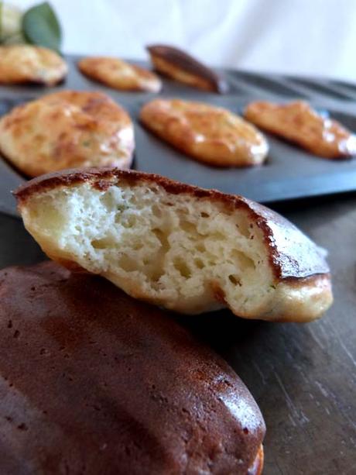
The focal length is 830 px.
In camera coordinates, the small madeleine at x=205, y=132 has a depth of 11.6 inches.
Point x=239, y=286 lies at roughly 7.5 inches from the camera.
From the look of it, point x=1, y=277 is 7.8 inches from the camera.
Point x=116, y=401 lies at roughly 6.8 inches from the camera.
From the lens, point x=191, y=363 is about 7.2 inches away.
Straight-line distance, point x=191, y=363 to the small madeleine at x=205, y=132: 5.1 inches.
